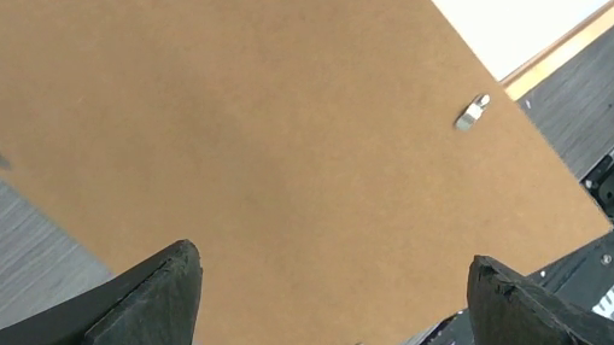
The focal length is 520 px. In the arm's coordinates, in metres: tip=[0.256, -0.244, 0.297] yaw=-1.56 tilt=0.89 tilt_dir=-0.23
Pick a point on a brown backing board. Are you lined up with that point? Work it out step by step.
Brown backing board: at (246, 83)
Spot straight below the gripper: (253, 218)
Offset right in the image ≈ -0.009 m
Offset up in the image ≈ 0.079 m
Image right, in the arm's axes = (cos(yaw), sin(yaw)) = (cos(-1.56), sin(-1.56)) = (0.011, -1.000)
Image up, in the arm's axes = (-sin(yaw), cos(yaw)) = (1.000, 0.011)
Move = offset right × image right + offset up × image up = -0.009 × (0.011, -1.000) + 0.079 × (1.000, 0.011) = (0.079, 0.010) m
Target = tip + move = (0.256, -0.244) + (0.079, 0.010) = (0.335, -0.234) m
Distance to move = √(0.079² + 0.010²) = 0.080 m
Lined up (within 0.02 m)? 0.080 ≥ 0.02, so no
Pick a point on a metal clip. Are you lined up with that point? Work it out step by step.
Metal clip: at (473, 111)
Spot straight below the gripper: (253, 218)
Offset right in the image ≈ 0.106 m
Offset up in the image ≈ 0.061 m
Image right, in the arm's axes = (cos(yaw), sin(yaw)) = (cos(-1.56), sin(-1.56)) = (0.011, -1.000)
Image up, in the arm's axes = (-sin(yaw), cos(yaw)) = (1.000, 0.011)
Move = offset right × image right + offset up × image up = 0.106 × (0.011, -1.000) + 0.061 × (1.000, 0.011) = (0.062, -0.105) m
Target = tip + move = (0.256, -0.244) + (0.062, -0.105) = (0.318, -0.349) m
Distance to move = √(0.062² + (-0.105)²) = 0.122 m
Lined up (within 0.02 m)? 0.122 ≥ 0.02, so no
